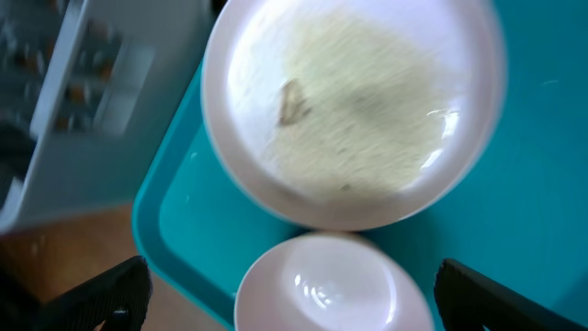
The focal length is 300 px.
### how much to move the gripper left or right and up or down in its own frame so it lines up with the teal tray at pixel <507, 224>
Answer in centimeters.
14.2 cm to the right, 4.6 cm down

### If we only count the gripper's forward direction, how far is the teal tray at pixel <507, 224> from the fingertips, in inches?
~3.5 in

